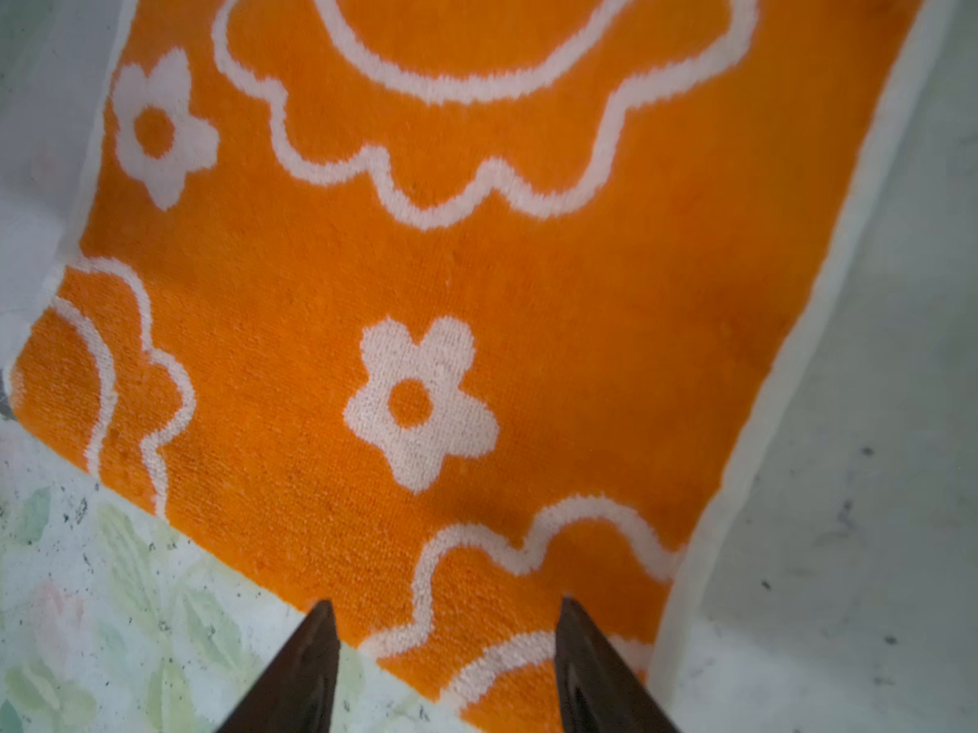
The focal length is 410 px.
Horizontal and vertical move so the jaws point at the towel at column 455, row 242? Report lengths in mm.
4mm right and 69mm up, roughly.

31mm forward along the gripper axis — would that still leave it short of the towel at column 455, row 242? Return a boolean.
True

